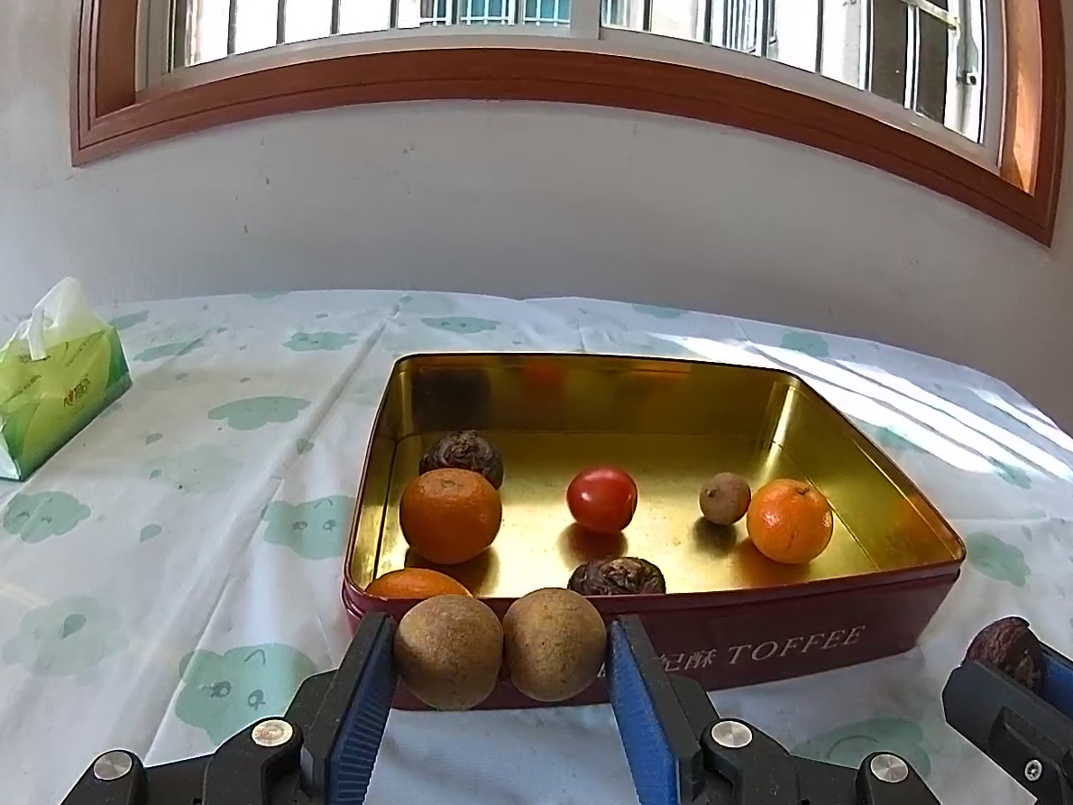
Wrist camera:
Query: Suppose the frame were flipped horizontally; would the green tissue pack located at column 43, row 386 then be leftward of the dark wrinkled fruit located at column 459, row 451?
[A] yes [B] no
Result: [B]
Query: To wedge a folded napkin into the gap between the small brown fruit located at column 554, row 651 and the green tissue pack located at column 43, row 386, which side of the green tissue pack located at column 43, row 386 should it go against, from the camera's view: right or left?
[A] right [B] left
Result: [A]
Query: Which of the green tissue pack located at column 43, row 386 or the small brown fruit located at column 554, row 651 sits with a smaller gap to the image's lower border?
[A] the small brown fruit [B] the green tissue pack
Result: [A]
